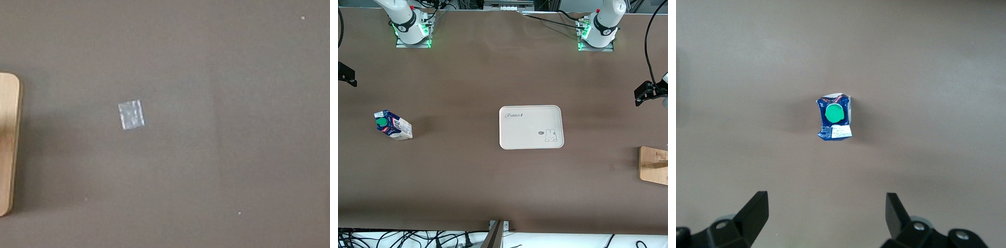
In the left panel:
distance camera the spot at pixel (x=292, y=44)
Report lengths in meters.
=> About 0.555 meters
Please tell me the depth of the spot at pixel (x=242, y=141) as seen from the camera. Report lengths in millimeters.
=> About 546 millimeters
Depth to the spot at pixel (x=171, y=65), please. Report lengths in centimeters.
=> About 56.0 centimeters
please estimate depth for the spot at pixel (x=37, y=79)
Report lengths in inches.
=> About 22.3 inches
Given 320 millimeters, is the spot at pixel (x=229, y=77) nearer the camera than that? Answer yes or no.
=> No
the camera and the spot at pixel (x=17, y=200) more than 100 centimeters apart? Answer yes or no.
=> No
